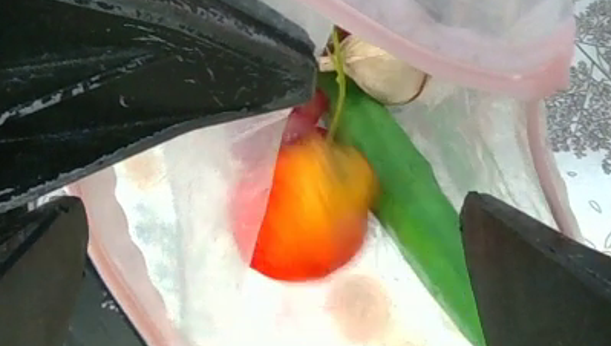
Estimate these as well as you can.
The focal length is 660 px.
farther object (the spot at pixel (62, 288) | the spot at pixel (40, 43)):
the spot at pixel (62, 288)
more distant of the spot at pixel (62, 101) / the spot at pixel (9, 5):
the spot at pixel (62, 101)
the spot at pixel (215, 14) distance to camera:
12.3 cm
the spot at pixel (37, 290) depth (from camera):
12.0 cm
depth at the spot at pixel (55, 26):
11.1 cm
